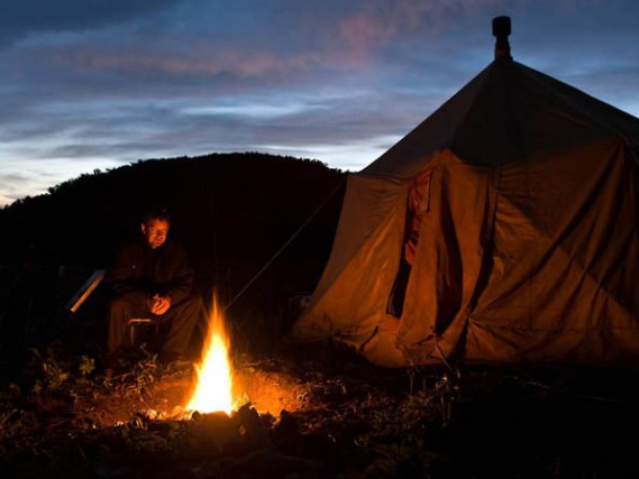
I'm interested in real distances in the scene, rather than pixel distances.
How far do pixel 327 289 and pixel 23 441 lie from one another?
11.6 ft

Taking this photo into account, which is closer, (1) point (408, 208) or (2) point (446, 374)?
(2) point (446, 374)

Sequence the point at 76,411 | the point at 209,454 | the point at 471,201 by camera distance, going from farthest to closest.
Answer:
the point at 471,201, the point at 76,411, the point at 209,454

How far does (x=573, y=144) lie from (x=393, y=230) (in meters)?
1.76

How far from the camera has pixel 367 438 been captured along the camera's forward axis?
156 inches

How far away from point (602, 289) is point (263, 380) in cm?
270

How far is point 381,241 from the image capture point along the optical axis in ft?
22.1

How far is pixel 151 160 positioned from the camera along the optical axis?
24.2 meters

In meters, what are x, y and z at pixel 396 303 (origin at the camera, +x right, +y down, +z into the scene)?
(0.73, 0.60, 6.69)

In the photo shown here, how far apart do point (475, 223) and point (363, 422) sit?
226cm

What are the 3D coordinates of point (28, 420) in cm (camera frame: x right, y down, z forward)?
(-192, 119, 465)

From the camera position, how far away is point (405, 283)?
22.3ft

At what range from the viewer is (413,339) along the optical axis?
20.0 feet

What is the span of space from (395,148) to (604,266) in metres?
2.52

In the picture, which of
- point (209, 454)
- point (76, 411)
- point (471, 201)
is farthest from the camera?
point (471, 201)

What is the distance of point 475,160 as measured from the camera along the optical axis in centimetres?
597

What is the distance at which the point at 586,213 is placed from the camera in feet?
18.1

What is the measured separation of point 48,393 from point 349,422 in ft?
7.63

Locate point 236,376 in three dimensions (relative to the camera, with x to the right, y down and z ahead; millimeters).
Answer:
(-670, 1104, 5717)

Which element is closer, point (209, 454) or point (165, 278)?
point (209, 454)

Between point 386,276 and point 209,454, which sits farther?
point 386,276

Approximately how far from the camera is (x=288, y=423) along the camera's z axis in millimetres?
4419

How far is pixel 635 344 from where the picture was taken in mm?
5179
